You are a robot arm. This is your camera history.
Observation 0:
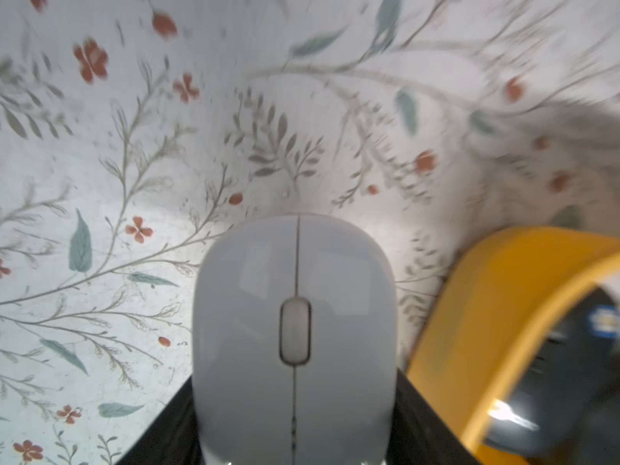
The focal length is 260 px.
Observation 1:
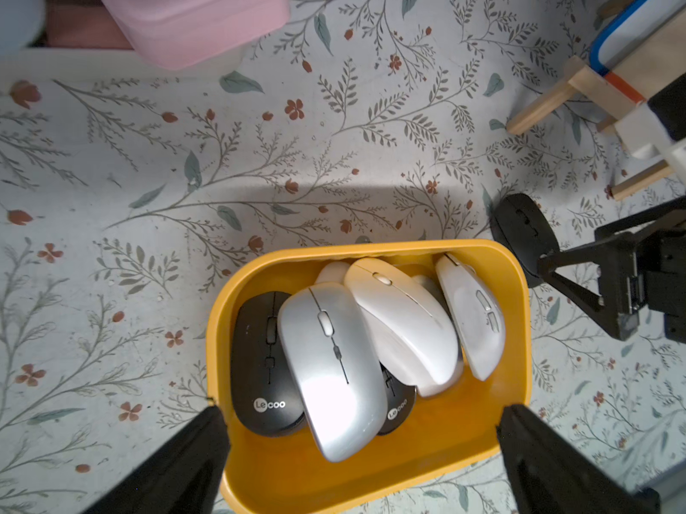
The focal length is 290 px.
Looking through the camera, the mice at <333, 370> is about 7.0 inches away.
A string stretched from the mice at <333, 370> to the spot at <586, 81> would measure 11.4 inches.
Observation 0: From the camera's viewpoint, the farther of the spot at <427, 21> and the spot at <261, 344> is the spot at <427, 21>.
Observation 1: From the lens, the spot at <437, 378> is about 7.9 inches away.
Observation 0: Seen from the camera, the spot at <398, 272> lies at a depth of 6.2 inches.
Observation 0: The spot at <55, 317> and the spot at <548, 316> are 9.6 inches apart.
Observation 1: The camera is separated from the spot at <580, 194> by 13.1 inches.
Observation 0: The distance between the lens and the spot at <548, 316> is 3.8 inches.
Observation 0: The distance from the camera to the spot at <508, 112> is 5.6 inches.
